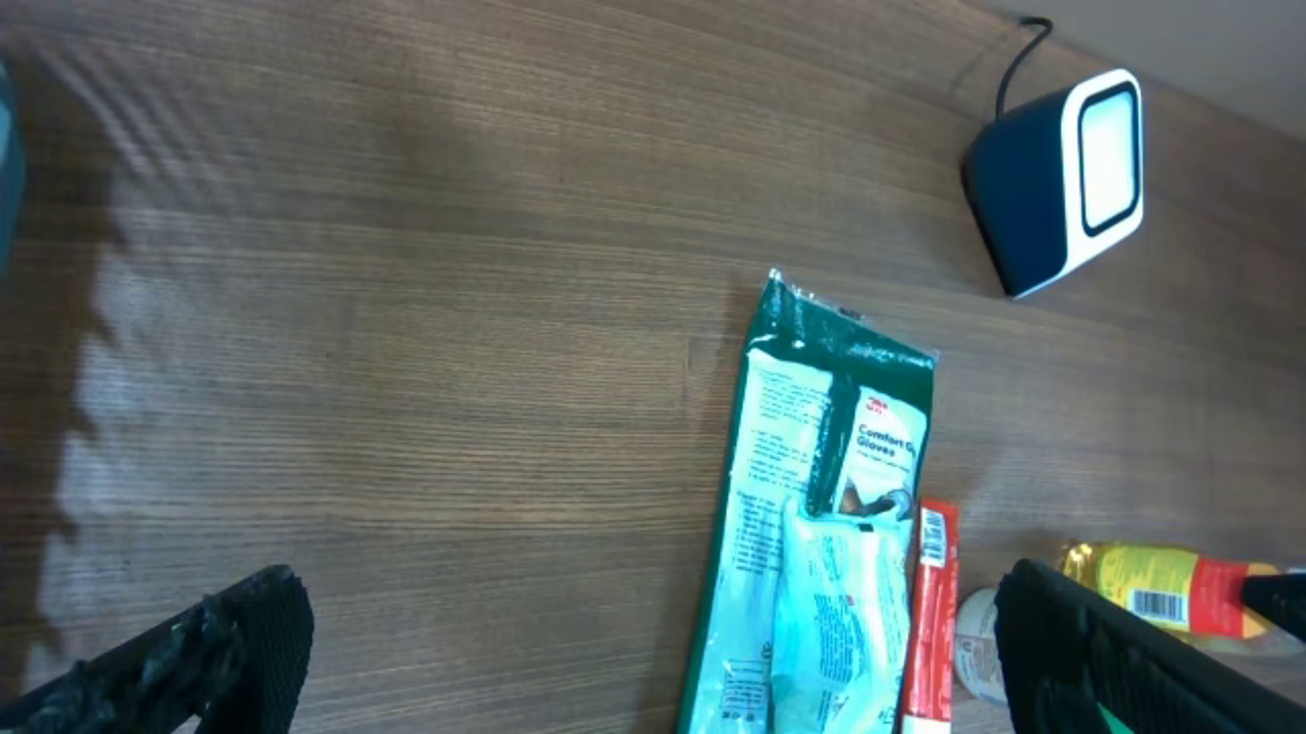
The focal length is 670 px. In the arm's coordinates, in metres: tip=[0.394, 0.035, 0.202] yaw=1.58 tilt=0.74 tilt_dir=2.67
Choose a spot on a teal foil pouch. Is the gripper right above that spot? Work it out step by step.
Teal foil pouch: at (837, 384)
Spot straight below the gripper: (464, 525)
Error right in the image ≈ 0.197 m
Error up in the image ≈ 0.074 m
Image right, in the arm's axes = (cos(yaw), sin(yaw)) = (cos(1.58), sin(1.58)) = (-0.009, 1.000)
Image up, in the arm's axes = (-sin(yaw), cos(yaw)) = (-1.000, -0.009)
Move = error right × image right + error up × image up = 0.197 × (-0.009, 1.000) + 0.074 × (-1.000, -0.009) = (-0.076, 0.196) m
New position = tip + move = (0.394, 0.035) + (-0.076, 0.196) = (0.318, 0.231) m
Distance to move = √((-0.076)² + 0.196²) = 0.210 m
Lined up (within 0.02 m)? 0.210 ≥ 0.02, so no
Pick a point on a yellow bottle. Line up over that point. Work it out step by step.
Yellow bottle: at (1172, 584)
Spot straight below the gripper: (464, 525)
Error right in the image ≈ 0.400 m
Error up in the image ≈ -0.038 m
Image right, in the arm's axes = (cos(yaw), sin(yaw)) = (cos(1.58), sin(1.58)) = (-0.009, 1.000)
Image up, in the arm's axes = (-sin(yaw), cos(yaw)) = (-1.000, -0.009)
Move = error right × image right + error up × image up = 0.400 × (-0.009, 1.000) + (-0.038) × (-1.000, -0.009) = (0.034, 0.400) m
New position = tip + move = (0.394, 0.035) + (0.034, 0.400) = (0.428, 0.435) m
Distance to move = √(0.034² + 0.400²) = 0.401 m
Lined up already (within 0.02 m)? 0.401 ≥ 0.02, so no
